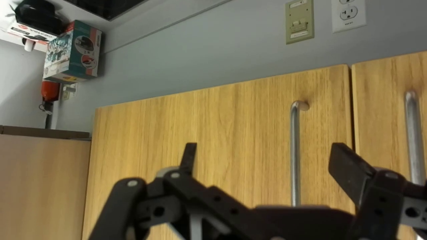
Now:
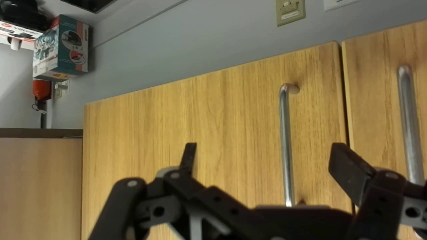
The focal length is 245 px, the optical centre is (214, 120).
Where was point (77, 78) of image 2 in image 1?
[86, 82]
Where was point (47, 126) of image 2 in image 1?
[52, 127]
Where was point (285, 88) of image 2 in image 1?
[296, 104]
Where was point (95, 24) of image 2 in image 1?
[108, 31]
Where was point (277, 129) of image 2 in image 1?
[286, 143]
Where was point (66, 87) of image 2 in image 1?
[74, 90]
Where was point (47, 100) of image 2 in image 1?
[54, 102]
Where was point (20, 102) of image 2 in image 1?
[28, 102]
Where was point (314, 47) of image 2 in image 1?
[325, 68]
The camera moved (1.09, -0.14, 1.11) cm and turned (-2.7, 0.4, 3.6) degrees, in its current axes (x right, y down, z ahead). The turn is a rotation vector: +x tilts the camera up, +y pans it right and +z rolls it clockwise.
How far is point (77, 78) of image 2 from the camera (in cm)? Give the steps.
In image 1: (86, 82)
Lens distortion: small
Corrected for the turn = (86, 82) rotated by (2.7, -0.4, -3.6) degrees = (80, 78)
Disparity in x = 80 − 77 = 3 px, too small to triangulate
Depth ≈ 134.1 cm
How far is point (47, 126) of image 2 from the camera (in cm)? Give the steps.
In image 1: (52, 127)
Lens distortion: small
Corrected for the turn = (52, 127) rotated by (2.7, -0.4, -3.6) degrees = (50, 126)
Disparity in x = 50 − 47 = 3 px, too small to triangulate
Depth ≈ 157.2 cm
